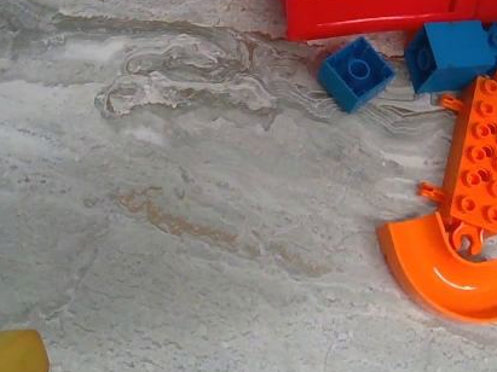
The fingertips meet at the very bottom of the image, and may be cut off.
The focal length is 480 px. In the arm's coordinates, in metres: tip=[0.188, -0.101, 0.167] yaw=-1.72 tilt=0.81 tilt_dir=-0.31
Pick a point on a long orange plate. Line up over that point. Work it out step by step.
Long orange plate: pixel (487, 158)
Spot straight below the gripper: (231, 352)
Error right in the picture ≈ 0.146 m
Error up in the picture ≈ 0.107 m
Picture right, in the arm's axes = (cos(yaw), sin(yaw)) = (cos(-1.72), sin(-1.72)) = (-0.149, -0.989)
Picture up, in the arm's axes = (-sin(yaw), cos(yaw)) = (0.989, -0.149)
Move = error right × picture right + error up × picture up = 0.146 × (-0.149, -0.989) + 0.107 × (0.989, -0.149) = (0.084, -0.160) m
New position = tip + move = (0.188, -0.101) + (0.084, -0.160) = (0.272, -0.261) m
Distance to move = √(0.084² + (-0.160)²) = 0.181 m
Lined up before moving (within 0.02 m)? 0.181 ≥ 0.02, so no
